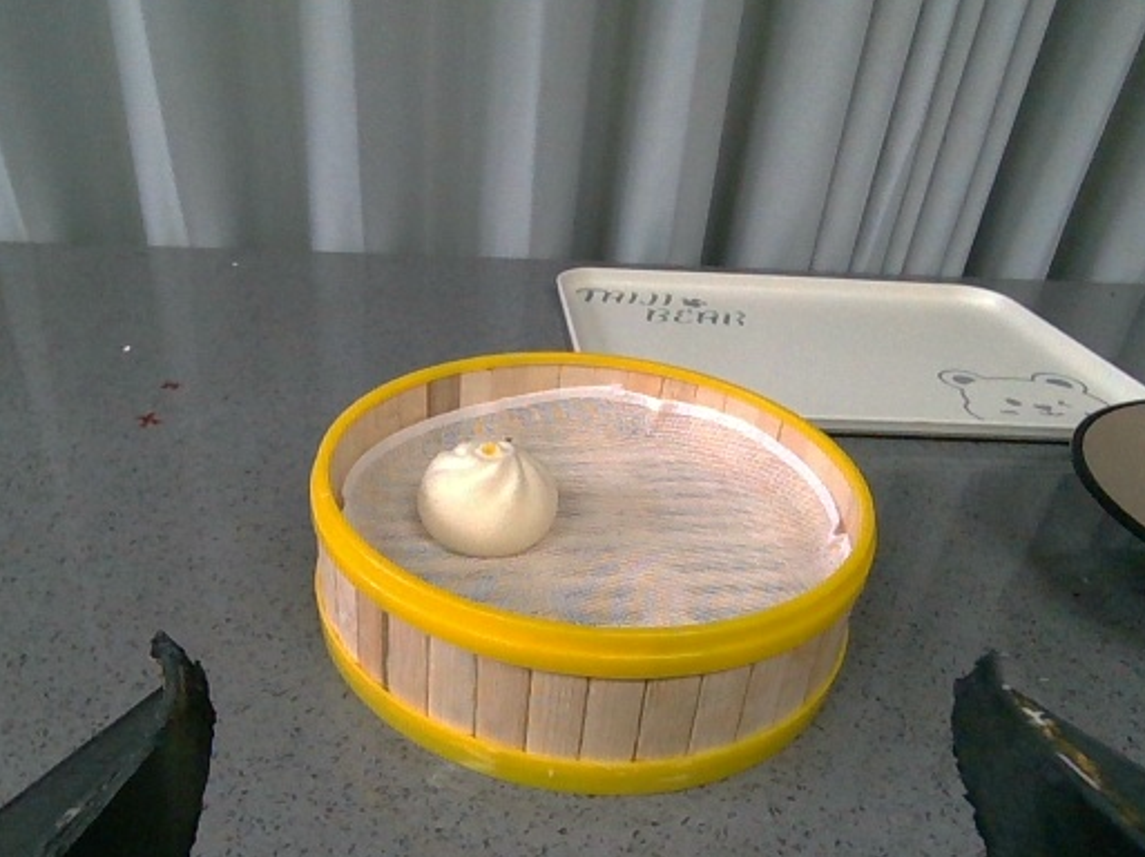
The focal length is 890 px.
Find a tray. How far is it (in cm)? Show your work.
Pixel: (954, 353)
Edges: (571, 342), (1117, 368)
Span in pixels = sqrt((1117 - 571)^2 + (368 - 342)^2) = 547 px
Actual span ≈ 38.6 cm
Depth = focal length * actual span / span in pixels = 890 * 38.6 / 547 = 62.8 cm
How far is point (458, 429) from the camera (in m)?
0.43
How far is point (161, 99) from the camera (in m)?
0.70
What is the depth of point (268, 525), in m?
0.42
